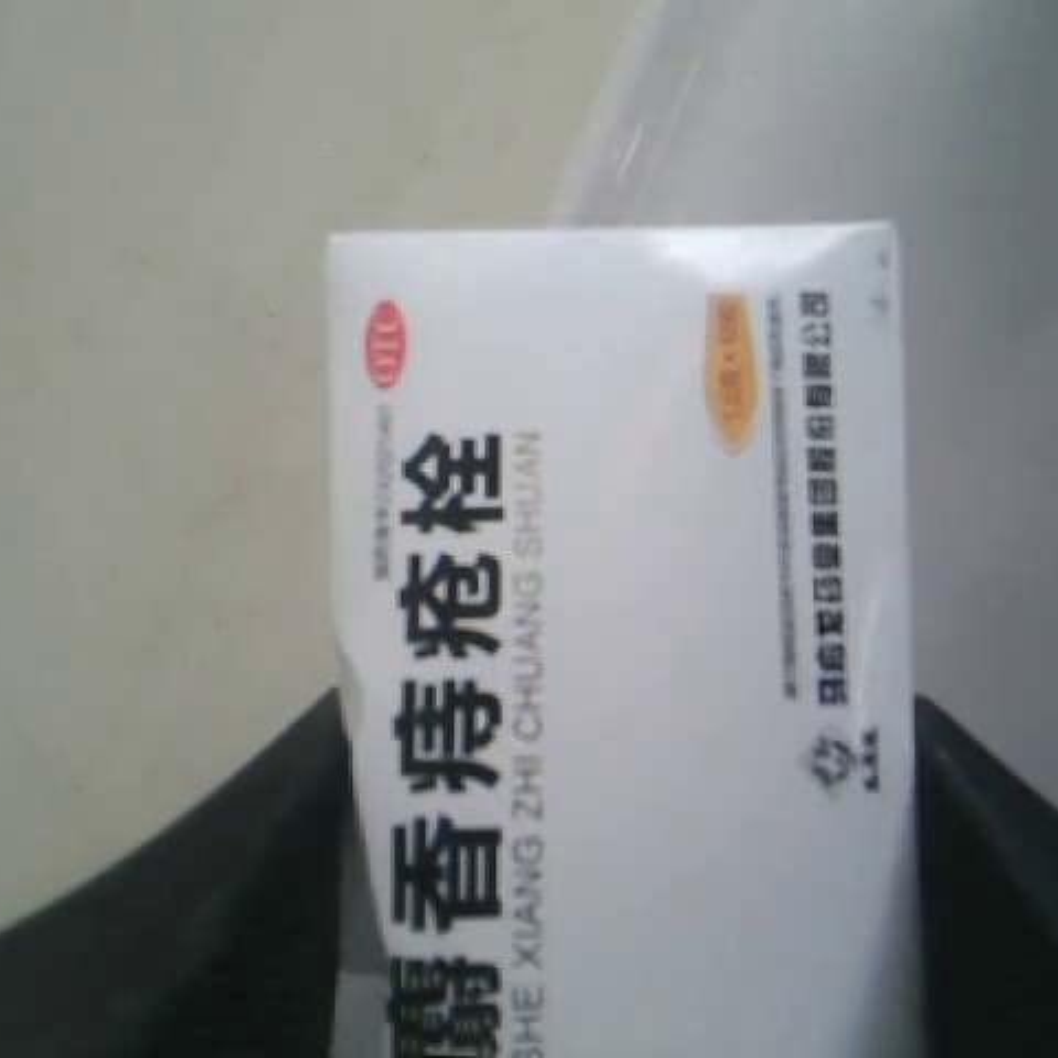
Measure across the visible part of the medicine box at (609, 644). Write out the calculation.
Actual size ≈ 5.0 cm
Edge pixels: (340, 650), (911, 639)
Size in the image = √((911 − 340)² + (650 − 639)²) = 571 px
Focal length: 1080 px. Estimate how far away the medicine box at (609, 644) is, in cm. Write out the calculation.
Depth = focal length × actual size / size in the image = 1080 × 5.0 / 571 = 9.5 cm
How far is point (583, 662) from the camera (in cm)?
9.5
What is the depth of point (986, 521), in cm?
17.9
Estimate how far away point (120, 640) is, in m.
0.227
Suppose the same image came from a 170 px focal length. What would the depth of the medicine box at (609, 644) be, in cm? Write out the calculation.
Depth = focal length × actual size / size in the image = 170 × 5.0 / 571 = 1.5 cm
